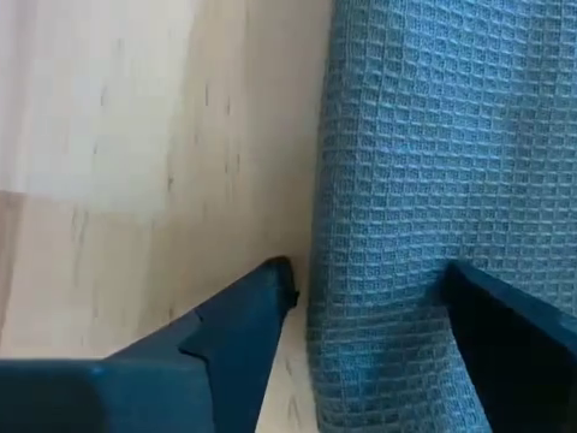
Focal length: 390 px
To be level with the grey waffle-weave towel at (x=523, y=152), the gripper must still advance 1.0 centimeters.
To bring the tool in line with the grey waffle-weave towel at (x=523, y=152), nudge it right.
